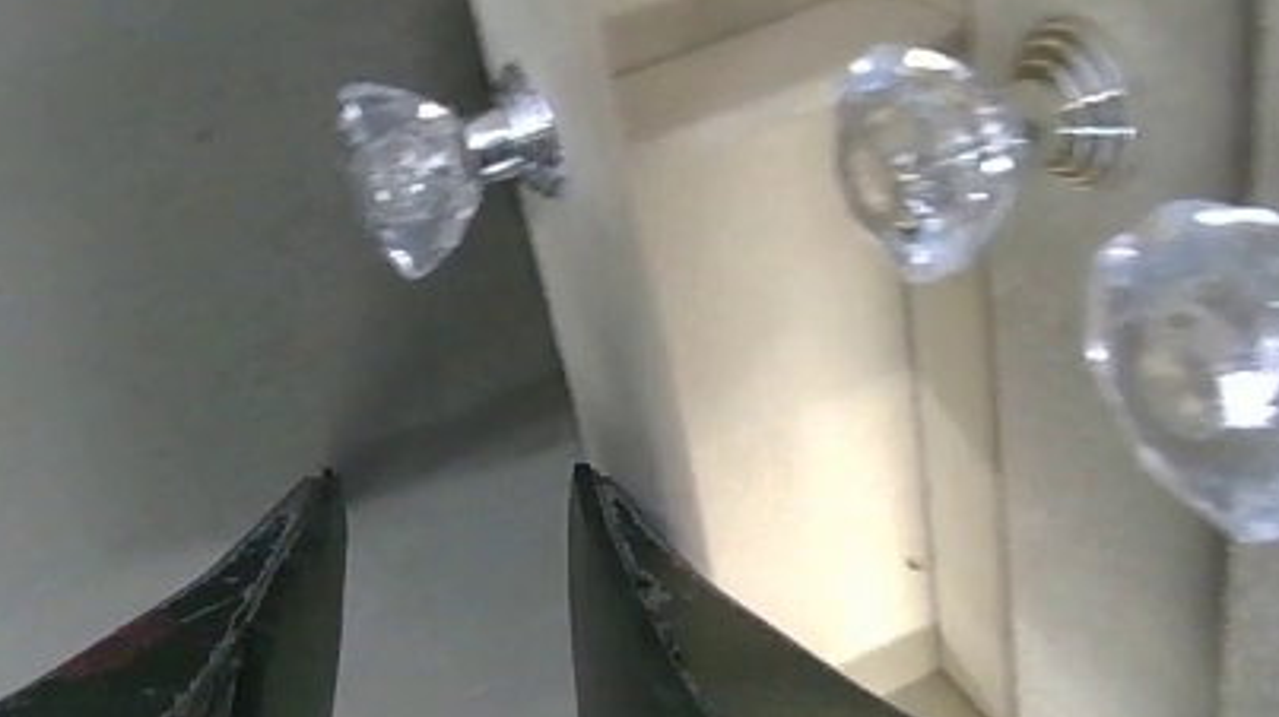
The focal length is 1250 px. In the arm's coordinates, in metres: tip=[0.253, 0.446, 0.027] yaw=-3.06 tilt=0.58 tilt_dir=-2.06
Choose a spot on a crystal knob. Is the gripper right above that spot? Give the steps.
Crystal knob: at (420, 163)
Where the gripper would land: (434, 465)
Error right in the picture: about -0.007 m
Error up in the picture: about 0.044 m
Picture right, in the arm's axes = (cos(yaw), sin(yaw)) = (cos(-3.06), sin(-3.06)) = (-0.997, -0.082)
Picture up, in the arm's axes = (-sin(yaw), cos(yaw)) = (0.082, -0.997)
Move = error right * picture right + error up * picture up = -0.007 * (-0.997, -0.082) + 0.044 * (0.082, -0.997) = (0.011, -0.043) m
Target = tip + move = (0.253, 0.446) + (0.011, -0.043) = (0.264, 0.403) m
Distance to move = sqrt(0.011^2 + (-0.043)^2) = 0.044 m
Lined up (within 0.02 m)? 0.044 >= 0.02, so no
